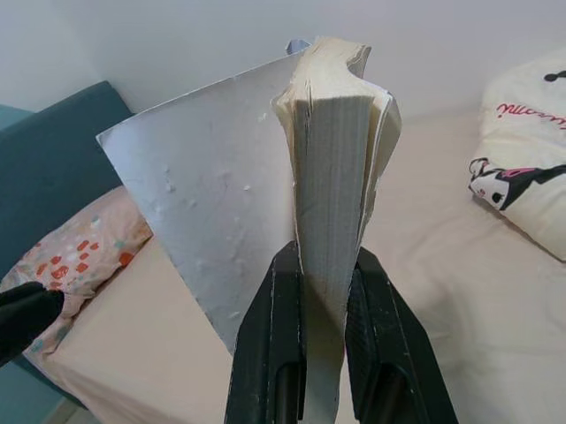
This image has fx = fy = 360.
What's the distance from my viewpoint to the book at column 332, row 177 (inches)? About 2.9 in from the camera.
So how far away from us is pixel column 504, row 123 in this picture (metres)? Somewhere near 0.649 m.
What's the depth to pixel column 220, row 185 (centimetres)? Looks like 11.5 cm.
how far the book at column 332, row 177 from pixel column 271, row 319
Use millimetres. Somewhere around 31 mm.
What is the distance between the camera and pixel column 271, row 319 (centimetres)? Close to 7.1 cm.
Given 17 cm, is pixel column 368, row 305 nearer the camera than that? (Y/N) Y
